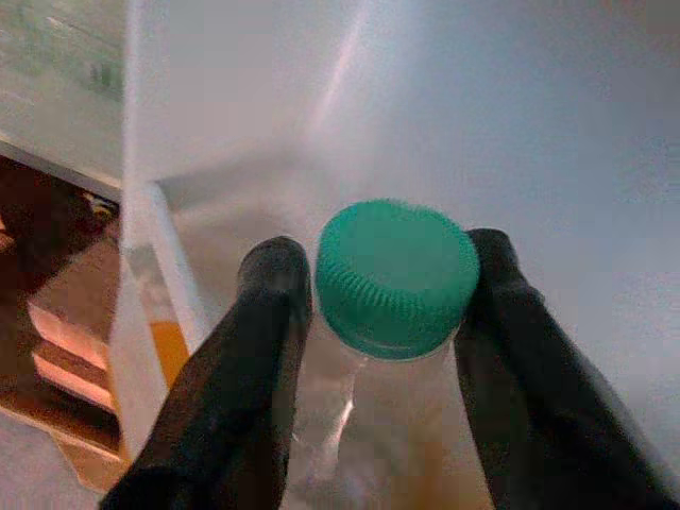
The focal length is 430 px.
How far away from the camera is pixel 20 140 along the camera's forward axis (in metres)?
0.353

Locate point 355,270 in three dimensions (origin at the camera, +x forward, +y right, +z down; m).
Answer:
(0.078, 0.003, 0.004)

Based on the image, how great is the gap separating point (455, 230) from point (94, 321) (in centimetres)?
34.0

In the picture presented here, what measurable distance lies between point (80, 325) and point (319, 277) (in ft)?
1.073

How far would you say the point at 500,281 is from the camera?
0.253 ft

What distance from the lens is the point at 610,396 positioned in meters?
0.064

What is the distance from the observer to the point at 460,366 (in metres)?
0.084

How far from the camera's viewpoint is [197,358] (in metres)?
0.064

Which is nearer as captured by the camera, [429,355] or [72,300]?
[429,355]

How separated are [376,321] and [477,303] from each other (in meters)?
0.019

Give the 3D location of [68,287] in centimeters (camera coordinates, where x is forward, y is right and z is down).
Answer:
(34.9, -22.1, 3.0)

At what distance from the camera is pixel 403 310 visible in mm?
76

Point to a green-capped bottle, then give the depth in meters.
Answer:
(396, 278), 0.078 meters

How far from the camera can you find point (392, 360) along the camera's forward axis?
0.288ft

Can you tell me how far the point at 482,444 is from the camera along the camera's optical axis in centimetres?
7.5

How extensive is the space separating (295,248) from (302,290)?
1.2 cm
